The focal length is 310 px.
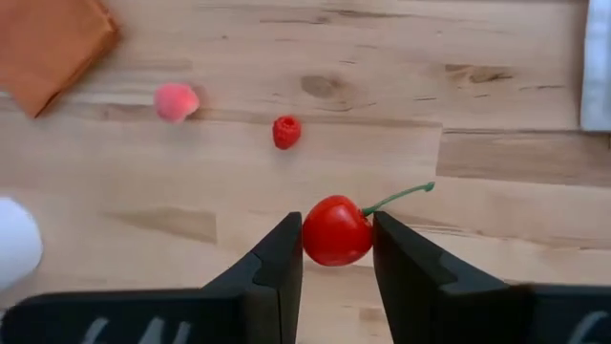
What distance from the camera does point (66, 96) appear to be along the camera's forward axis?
274 mm

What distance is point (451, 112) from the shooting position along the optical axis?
24.4 centimetres

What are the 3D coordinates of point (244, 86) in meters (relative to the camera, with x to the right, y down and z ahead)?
(-0.055, -0.072, 0.256)

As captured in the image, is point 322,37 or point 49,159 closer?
point 322,37

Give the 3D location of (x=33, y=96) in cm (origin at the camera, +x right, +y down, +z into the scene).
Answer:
(-24.3, -6.7, 26.9)

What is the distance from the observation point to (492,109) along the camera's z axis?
0.790ft

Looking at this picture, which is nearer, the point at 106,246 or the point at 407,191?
the point at 407,191

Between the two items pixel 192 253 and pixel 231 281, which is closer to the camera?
pixel 231 281

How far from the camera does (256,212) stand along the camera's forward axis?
281 millimetres

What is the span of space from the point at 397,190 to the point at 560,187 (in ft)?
0.427

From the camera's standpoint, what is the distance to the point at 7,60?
0.265 metres

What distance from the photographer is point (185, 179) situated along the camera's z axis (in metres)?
0.281

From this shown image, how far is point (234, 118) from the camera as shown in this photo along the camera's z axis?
0.263m

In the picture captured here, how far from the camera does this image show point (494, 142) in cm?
24.6

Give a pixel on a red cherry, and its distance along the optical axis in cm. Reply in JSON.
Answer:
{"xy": [336, 230], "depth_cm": 9.2}

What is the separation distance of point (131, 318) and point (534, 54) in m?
0.289

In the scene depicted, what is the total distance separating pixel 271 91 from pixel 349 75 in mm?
65

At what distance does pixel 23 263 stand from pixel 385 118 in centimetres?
36.5
